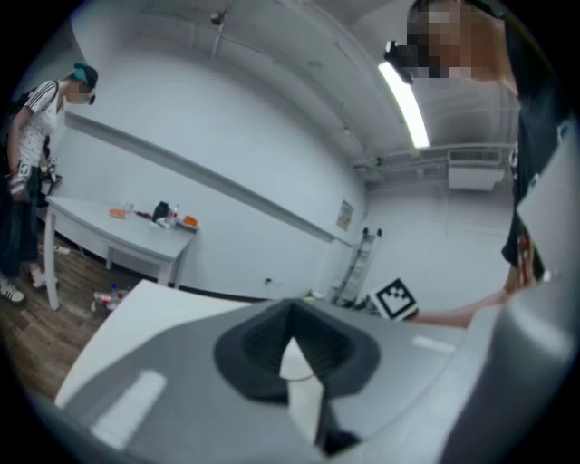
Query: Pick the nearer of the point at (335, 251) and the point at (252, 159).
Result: The point at (252, 159) is closest.
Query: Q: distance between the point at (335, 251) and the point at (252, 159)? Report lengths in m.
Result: I get 2.25 metres.
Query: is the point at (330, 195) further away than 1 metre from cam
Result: Yep
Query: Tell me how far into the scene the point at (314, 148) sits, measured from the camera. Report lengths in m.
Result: Somewhere near 2.04 metres.
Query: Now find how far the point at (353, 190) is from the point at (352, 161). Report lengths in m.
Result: It's about 0.62 metres.
